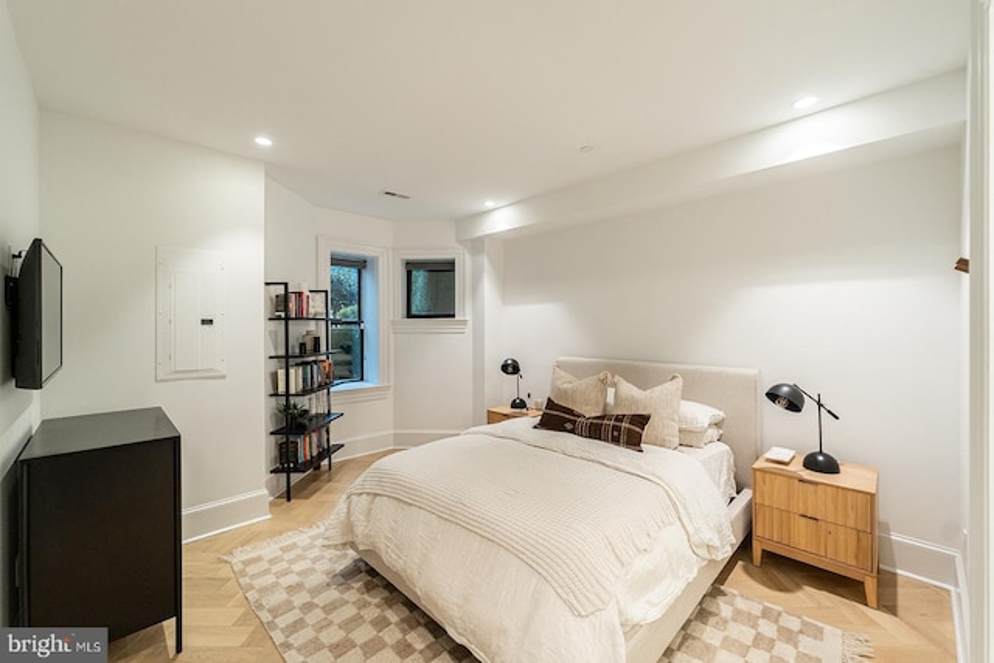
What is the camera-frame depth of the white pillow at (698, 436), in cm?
276.4
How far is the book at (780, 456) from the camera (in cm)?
257.0
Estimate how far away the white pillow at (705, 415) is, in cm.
281.1
